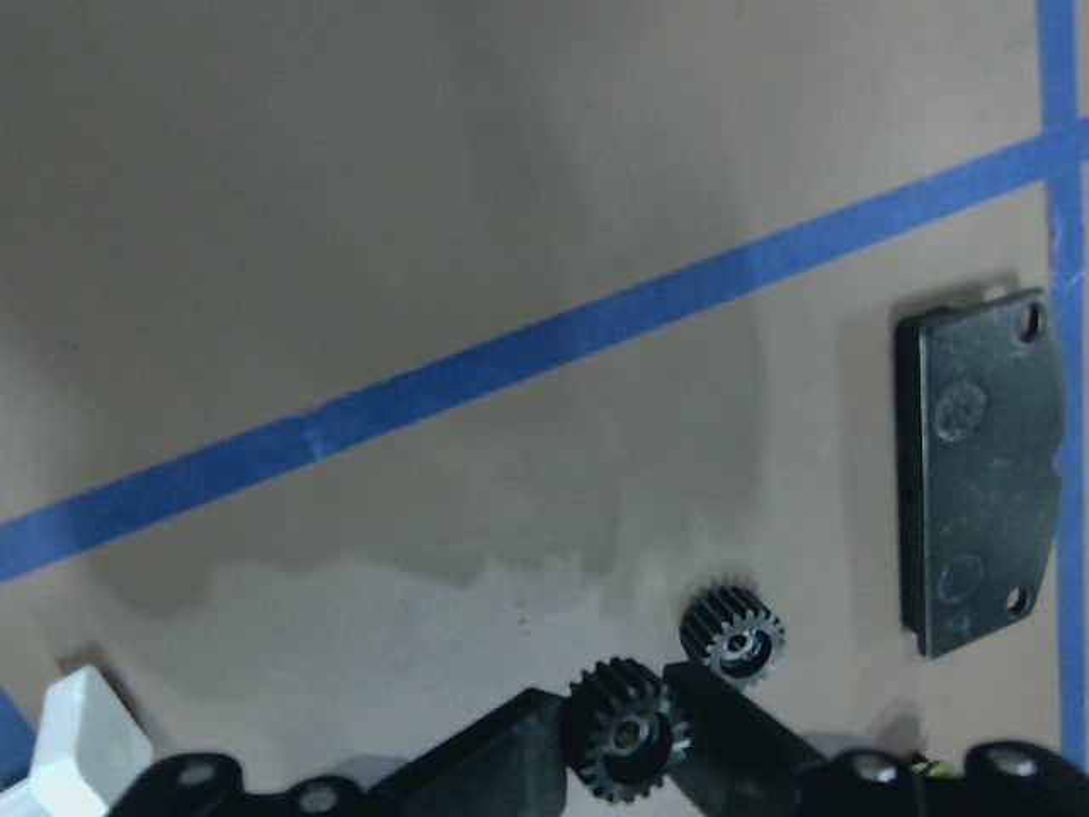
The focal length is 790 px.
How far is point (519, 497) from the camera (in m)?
0.16
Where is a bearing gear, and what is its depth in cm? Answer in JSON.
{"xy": [732, 634], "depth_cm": 17.5}
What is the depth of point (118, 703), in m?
0.14
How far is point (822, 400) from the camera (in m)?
0.17
